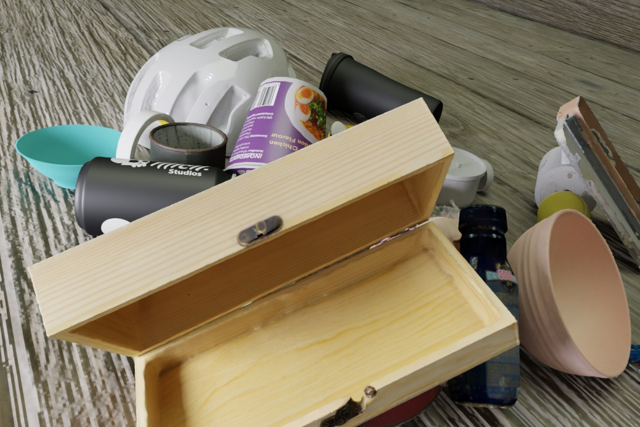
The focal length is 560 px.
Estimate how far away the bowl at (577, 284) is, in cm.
51.7
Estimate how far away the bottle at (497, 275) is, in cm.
46.1
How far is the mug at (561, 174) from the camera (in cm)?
80.7
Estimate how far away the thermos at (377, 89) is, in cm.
101.6
